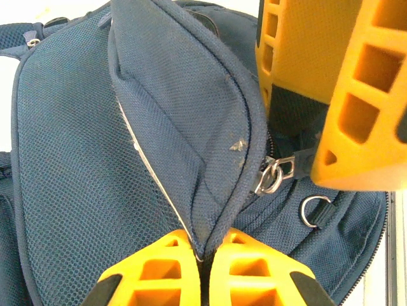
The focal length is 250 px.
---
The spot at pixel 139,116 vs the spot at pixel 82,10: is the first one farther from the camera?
no

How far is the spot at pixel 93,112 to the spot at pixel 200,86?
Estimated: 9.3 cm.

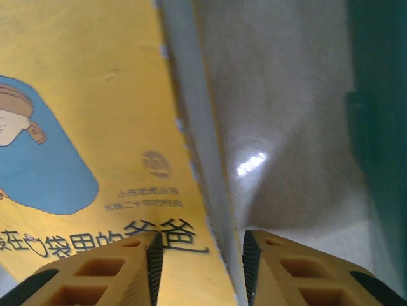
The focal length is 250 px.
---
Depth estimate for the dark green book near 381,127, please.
Depth: 6.7 cm.

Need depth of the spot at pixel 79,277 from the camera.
Maybe 6.0 cm.

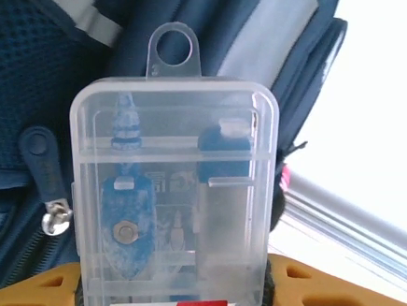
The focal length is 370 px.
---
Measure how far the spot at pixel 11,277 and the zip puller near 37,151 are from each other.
Close to 6.0 cm.

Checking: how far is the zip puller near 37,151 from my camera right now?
13.4 cm, roughly.

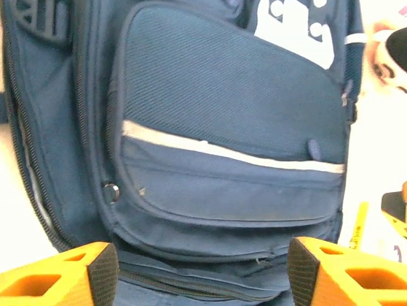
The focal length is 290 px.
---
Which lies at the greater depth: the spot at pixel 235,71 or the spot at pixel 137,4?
The spot at pixel 235,71 is the more distant one.

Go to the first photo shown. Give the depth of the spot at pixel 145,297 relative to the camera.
It's about 5.9 cm away.

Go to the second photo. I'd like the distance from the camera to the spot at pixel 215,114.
Somewhere near 7.6 cm.

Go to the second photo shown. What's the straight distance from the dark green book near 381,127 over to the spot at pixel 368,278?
approx 3.9 cm

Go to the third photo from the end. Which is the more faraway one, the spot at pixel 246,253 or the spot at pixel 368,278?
Looks like the spot at pixel 246,253.

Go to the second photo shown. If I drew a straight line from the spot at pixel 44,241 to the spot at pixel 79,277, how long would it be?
I get 6.2 cm.

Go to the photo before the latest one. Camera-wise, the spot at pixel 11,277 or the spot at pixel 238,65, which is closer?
The spot at pixel 11,277.

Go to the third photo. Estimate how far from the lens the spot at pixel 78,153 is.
Close to 7.5 cm.

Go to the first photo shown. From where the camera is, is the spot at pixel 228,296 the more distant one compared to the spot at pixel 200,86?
no

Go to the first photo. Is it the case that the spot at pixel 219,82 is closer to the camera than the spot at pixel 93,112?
yes

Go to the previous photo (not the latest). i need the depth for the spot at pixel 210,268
It's roughly 8.2 cm from the lens.

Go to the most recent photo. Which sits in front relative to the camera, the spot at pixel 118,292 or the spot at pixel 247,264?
It looks like the spot at pixel 118,292 is nearer.

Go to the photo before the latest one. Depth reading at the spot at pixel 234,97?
The camera is 7.7 cm from the spot at pixel 234,97.

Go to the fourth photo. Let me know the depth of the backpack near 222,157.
19.9 cm or so.

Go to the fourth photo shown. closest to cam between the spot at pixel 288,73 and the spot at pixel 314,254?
Looks like the spot at pixel 314,254.

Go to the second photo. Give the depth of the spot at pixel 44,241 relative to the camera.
10.8 cm or so.

